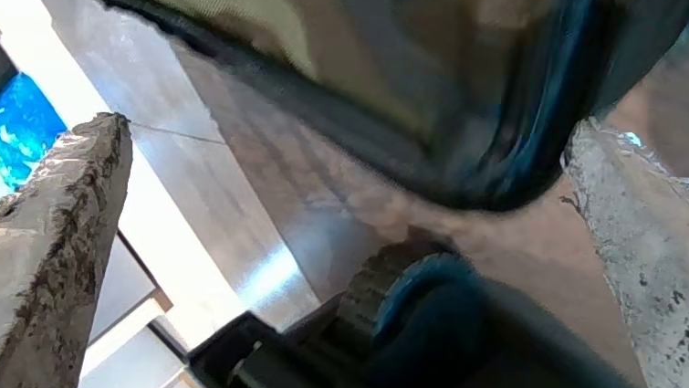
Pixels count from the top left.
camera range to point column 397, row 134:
222 mm
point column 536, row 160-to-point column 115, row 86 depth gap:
918 mm
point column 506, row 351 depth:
557 mm
